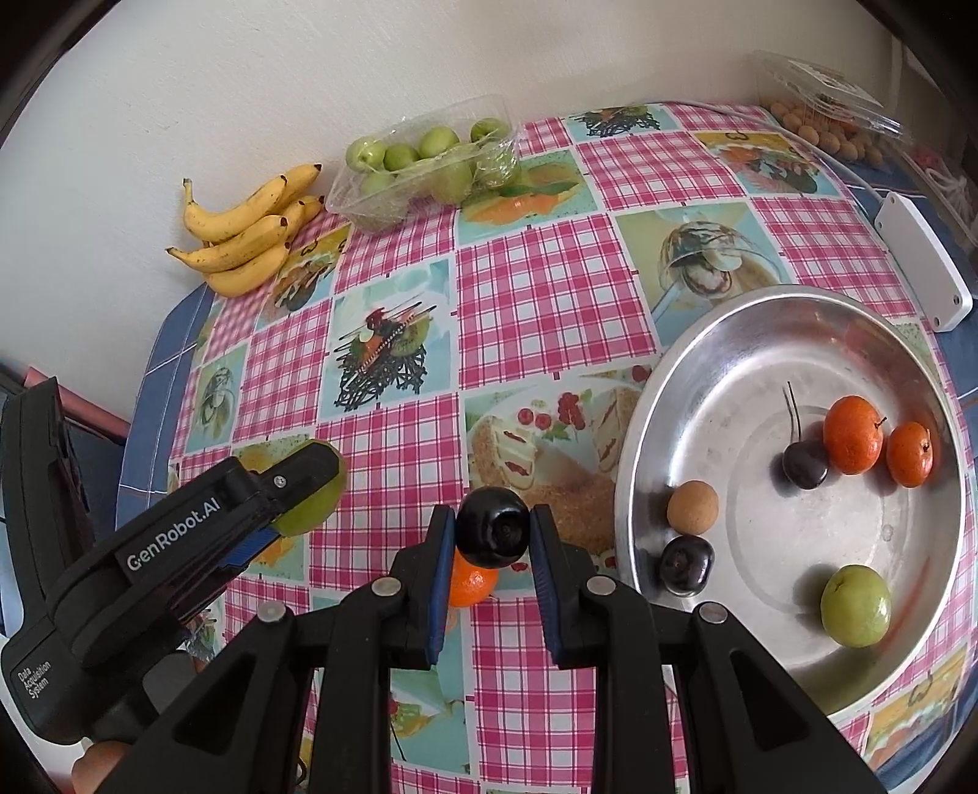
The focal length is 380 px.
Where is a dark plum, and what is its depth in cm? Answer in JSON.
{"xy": [494, 517], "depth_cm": 11.7}
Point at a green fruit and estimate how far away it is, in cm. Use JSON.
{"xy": [439, 138], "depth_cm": 30.5}
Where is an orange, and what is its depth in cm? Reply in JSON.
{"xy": [474, 582], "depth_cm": 17.1}
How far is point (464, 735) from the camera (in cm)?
16.3
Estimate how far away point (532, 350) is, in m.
0.23
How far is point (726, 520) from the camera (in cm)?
16.1
